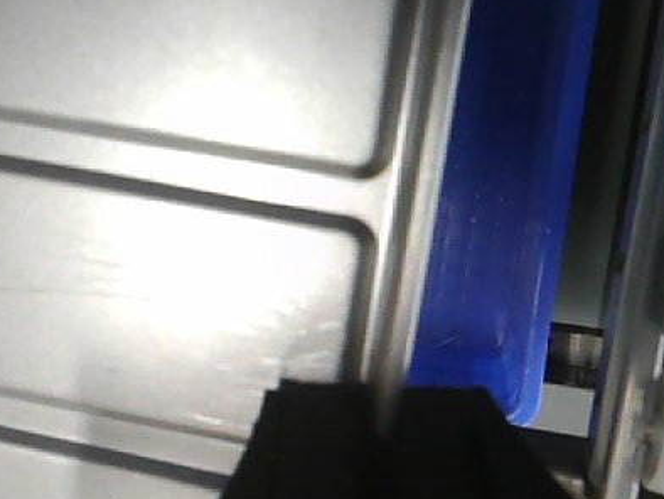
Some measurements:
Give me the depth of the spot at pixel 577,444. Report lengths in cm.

It's 22 centimetres away.

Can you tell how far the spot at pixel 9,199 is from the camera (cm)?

Roughly 13 centimetres from the viewpoint.

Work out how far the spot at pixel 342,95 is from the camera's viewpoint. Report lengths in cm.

12 centimetres from the camera.

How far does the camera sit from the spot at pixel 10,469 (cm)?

It's about 14 centimetres away.

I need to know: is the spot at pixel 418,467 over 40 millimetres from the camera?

yes

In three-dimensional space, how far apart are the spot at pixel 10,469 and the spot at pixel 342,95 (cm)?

Estimated: 8 centimetres.

